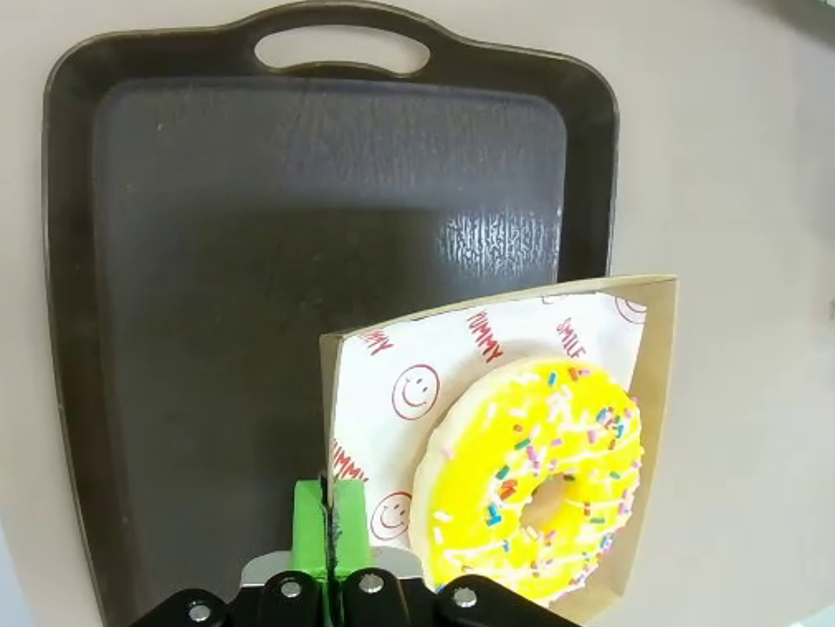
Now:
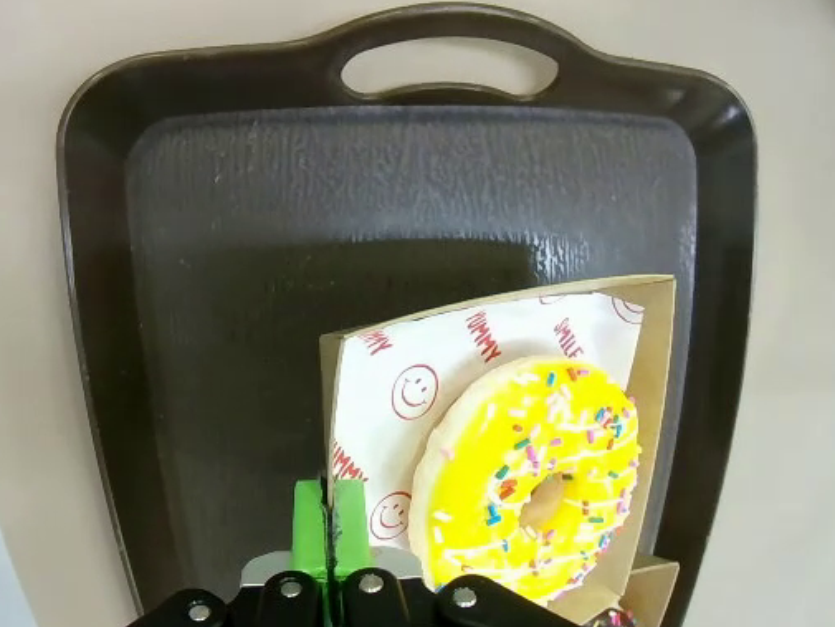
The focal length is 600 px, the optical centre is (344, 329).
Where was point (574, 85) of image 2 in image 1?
[447, 66]
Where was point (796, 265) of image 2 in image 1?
[676, 236]
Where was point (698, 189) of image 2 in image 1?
[566, 158]
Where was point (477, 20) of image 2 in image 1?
[354, 12]
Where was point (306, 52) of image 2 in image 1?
[227, 35]
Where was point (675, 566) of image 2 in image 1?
hidden
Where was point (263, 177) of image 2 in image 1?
[192, 128]
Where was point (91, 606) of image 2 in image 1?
[33, 474]
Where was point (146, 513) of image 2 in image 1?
[81, 387]
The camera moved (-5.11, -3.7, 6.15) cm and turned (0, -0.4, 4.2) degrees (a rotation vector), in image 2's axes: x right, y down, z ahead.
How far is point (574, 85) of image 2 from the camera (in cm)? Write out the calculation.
Match in image 1: (447, 66)
Lens distortion: too large to triangulate
Estimated depth ≈ 22.2 cm
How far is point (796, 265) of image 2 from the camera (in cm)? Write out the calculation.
Match in image 1: (676, 236)
Lens distortion: too large to triangulate
Estimated depth ≈ 27.5 cm
